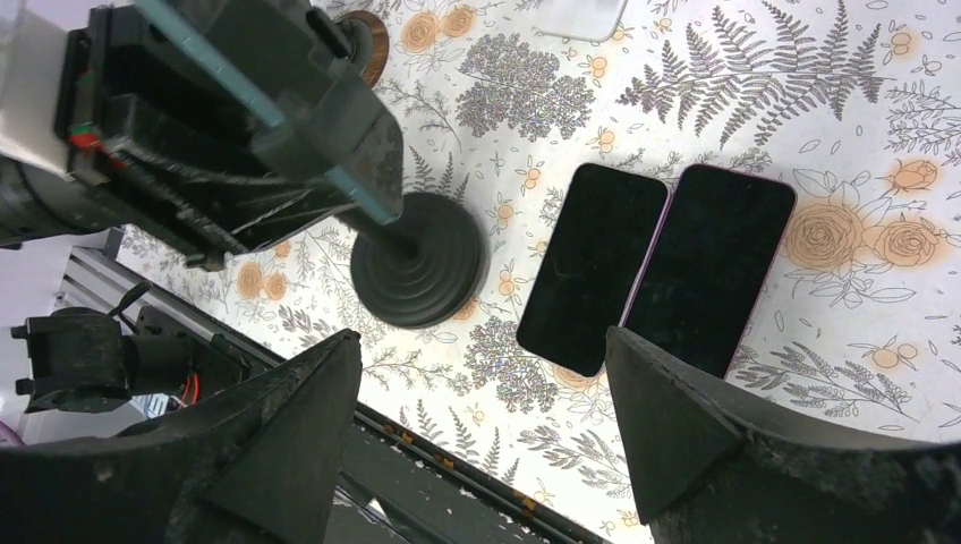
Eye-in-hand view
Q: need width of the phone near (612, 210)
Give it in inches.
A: The true width of the phone near (612, 210) is 2.6 inches.
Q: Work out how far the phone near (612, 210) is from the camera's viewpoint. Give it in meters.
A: The depth of the phone near (612, 210) is 0.345 meters.
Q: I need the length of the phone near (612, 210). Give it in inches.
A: Tip to tip, the phone near (612, 210) measures about 5.6 inches.
